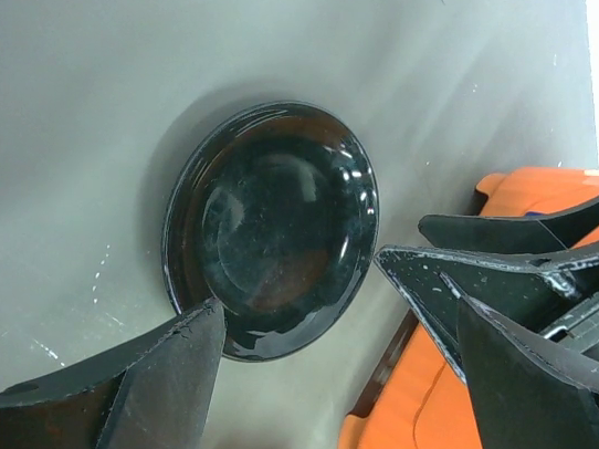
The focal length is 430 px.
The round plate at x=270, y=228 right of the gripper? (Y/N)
N
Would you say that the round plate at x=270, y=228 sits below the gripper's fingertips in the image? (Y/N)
N
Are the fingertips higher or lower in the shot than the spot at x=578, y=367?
higher
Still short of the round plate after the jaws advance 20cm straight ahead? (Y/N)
N
